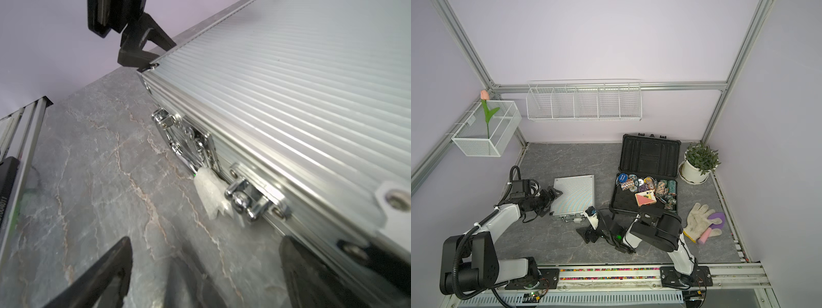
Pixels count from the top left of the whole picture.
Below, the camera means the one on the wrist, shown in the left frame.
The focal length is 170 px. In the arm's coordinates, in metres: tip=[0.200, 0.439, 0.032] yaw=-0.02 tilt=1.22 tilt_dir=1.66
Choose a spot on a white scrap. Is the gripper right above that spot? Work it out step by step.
White scrap: at (210, 194)
Spot straight below the gripper: (214, 257)
Gap right in the image ≈ 0.005 m, after correcting for the viewing angle (in raw pixels, the point is left of the landing spot)
Gap up in the image ≈ 0.028 m
Image right, in the arm's axes = (cos(yaw), sin(yaw)) = (cos(-0.02), sin(-0.02)) = (1.000, -0.020)
Image up, in the arm's axes = (-sin(yaw), cos(yaw)) = (0.020, 1.000)
Move = gap right × image right + gap up × image up = 0.005 × (1.000, -0.020) + 0.028 × (0.020, 1.000) = (0.006, 0.028) m
Goal = tip + move = (0.200, 0.439) + (0.006, 0.028) = (0.206, 0.467) m
Length of the move = √(0.006² + 0.028²) = 0.029 m
Lined up (within 0.02 m)? 0.029 ≥ 0.02, so no
